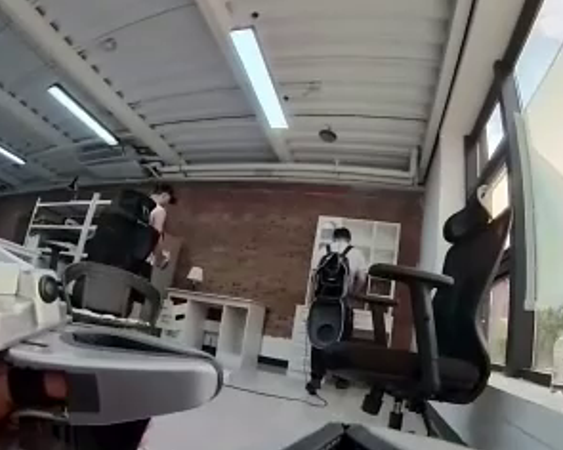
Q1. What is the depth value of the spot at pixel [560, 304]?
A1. 0.85 m

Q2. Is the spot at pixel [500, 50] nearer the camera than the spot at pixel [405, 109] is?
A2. yes

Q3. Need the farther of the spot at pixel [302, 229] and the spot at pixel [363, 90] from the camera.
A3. the spot at pixel [302, 229]

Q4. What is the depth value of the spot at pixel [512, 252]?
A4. 1.27 m

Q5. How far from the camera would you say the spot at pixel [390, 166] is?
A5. 3.47 m

